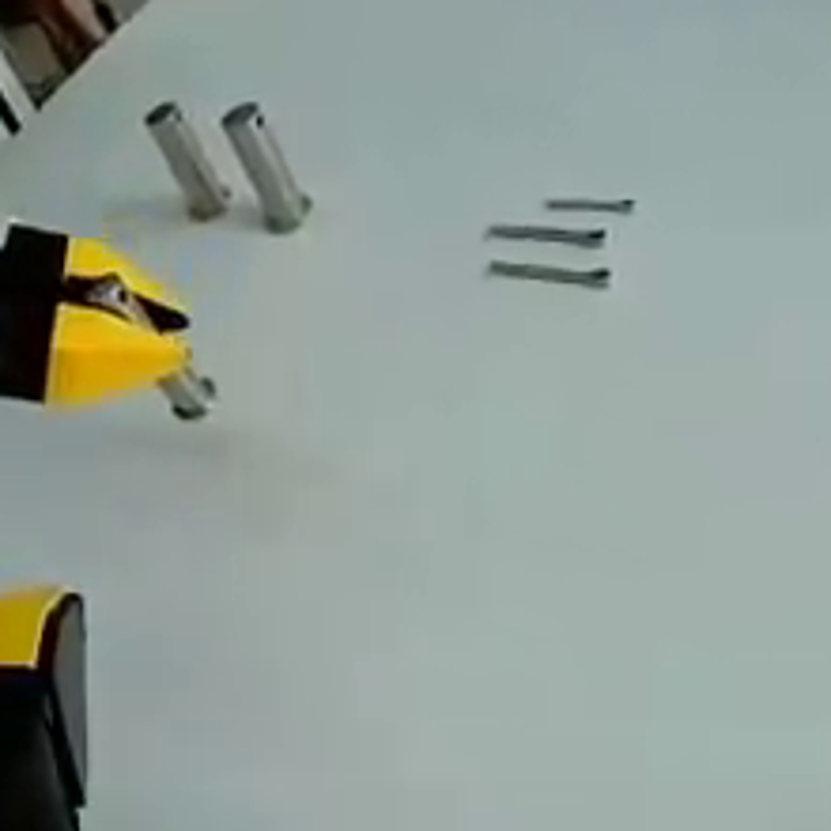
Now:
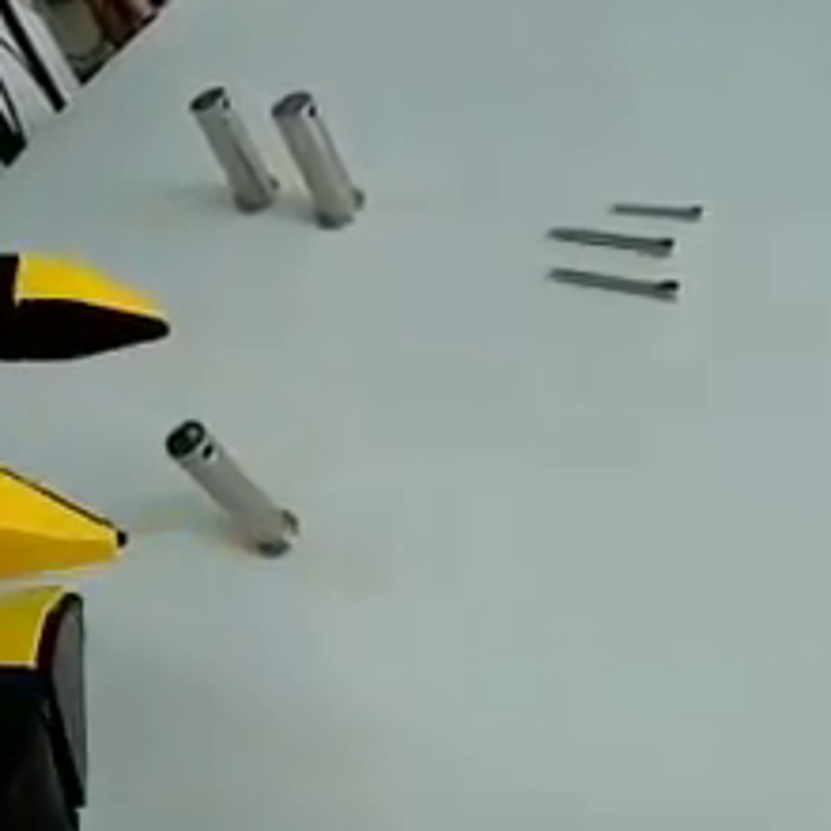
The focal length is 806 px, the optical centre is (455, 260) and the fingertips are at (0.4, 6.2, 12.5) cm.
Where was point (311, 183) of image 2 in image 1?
[261, 190]
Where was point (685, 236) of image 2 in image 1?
[617, 226]
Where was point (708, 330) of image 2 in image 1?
[645, 322]
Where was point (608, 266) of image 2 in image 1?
[542, 257]
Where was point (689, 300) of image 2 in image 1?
[622, 288]
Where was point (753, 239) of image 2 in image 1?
[690, 235]
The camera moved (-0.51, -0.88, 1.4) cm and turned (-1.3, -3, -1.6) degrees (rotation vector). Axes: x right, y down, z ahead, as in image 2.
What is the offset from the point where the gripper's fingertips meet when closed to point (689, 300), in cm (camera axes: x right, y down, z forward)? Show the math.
In image 1: (622, 288)
Lens distortion: small
Corrected for the turn = (622, 288) rotated by (1.3, 3, 1.6) degrees = (666, 275)
Shift in y = 275 - 300 = -25 px
Pixels from centre = 275 - 260 = 15 px
Depth = (focal length * move down - pixels from centre * move ahead) / shift = (806 * (-0.88) - 15 * 1.4) / (-25) = (-709.28 - 21) / (-25) = -730.28 / (-25) = 29.2 cm
Right of the camera ≈ 8.7 cm
Down from the camera ≈ 1.5 cm
Offset = (right, down, depth) - fingertips = (8.7, 1.5, 29.2) - (0.4, 6.2, 12.5) = (8.3, -4.7, 16.7) cm
Between the fingers? no
